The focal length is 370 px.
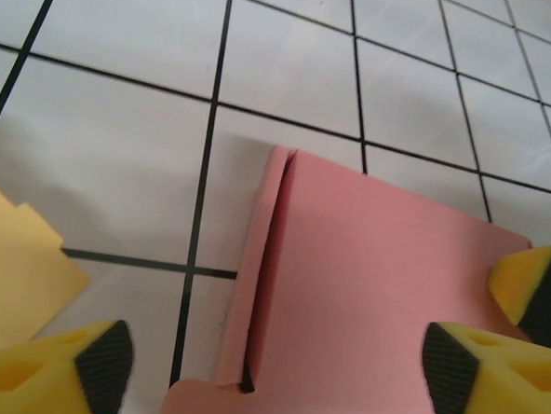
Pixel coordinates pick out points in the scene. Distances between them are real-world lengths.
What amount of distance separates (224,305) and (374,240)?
75 millimetres

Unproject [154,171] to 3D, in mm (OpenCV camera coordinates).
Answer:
(-61, -18, 185)

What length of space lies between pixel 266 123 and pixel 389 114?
0.322 ft

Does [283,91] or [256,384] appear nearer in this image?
[256,384]

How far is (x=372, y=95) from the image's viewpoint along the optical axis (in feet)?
0.872

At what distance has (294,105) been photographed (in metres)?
0.236

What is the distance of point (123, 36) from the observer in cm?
21.1

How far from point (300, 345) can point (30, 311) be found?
0.099 meters

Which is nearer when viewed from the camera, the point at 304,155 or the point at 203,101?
the point at 304,155

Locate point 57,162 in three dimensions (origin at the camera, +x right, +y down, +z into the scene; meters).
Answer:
(-0.102, -0.021, 0.170)

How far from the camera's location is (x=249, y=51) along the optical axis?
24.1 centimetres

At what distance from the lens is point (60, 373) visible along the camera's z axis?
66 millimetres

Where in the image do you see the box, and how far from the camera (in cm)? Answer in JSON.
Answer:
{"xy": [376, 286], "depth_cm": 15.8}

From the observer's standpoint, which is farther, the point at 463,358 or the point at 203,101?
the point at 203,101

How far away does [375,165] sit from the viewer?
24.0cm

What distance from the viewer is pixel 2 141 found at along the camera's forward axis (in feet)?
0.543

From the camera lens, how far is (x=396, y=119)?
0.264 meters
